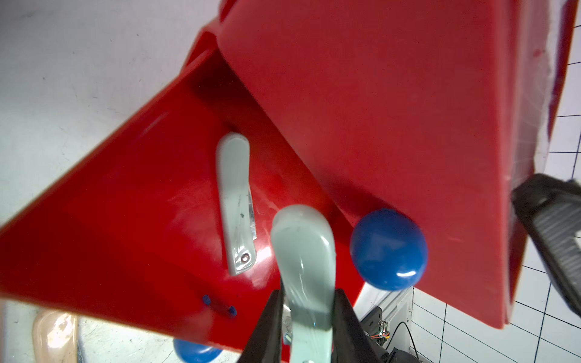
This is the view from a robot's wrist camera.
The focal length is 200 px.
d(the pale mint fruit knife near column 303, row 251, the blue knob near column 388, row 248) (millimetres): 31
